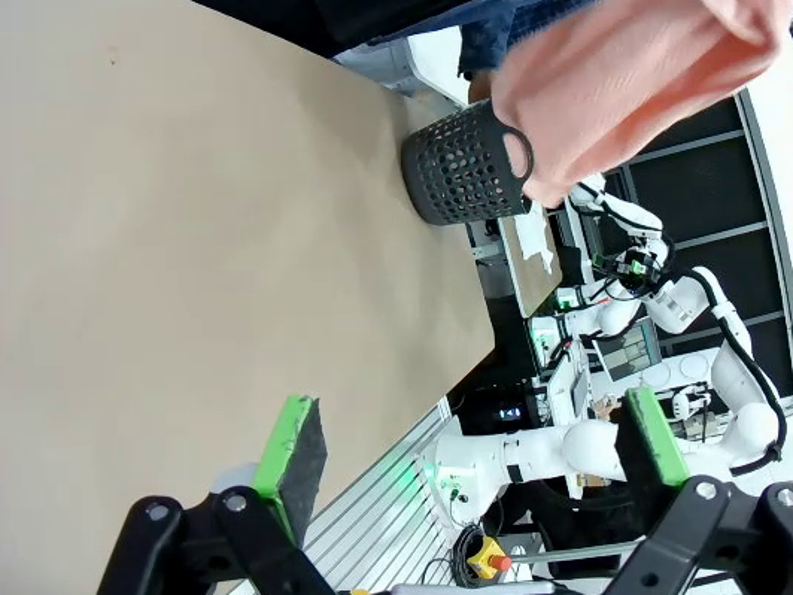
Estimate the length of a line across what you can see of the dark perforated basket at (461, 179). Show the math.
Real span ≈ 20.1 cm
Opposite edges: (459, 113), (476, 219)
Apparent span = √((476 − 459)² + (219 − 113)²) = 107 px
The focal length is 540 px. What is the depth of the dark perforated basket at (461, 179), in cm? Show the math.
Depth = focal length × real span / apparent span = 540 × 20.1 / 107 = 101.4 cm
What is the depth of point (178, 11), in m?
0.489
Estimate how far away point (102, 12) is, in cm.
38.5
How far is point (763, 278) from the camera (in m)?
3.998
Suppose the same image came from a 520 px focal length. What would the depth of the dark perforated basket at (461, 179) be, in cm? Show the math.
Depth = focal length × real span / apparent span = 520 × 20.1 / 107 = 97.7 cm
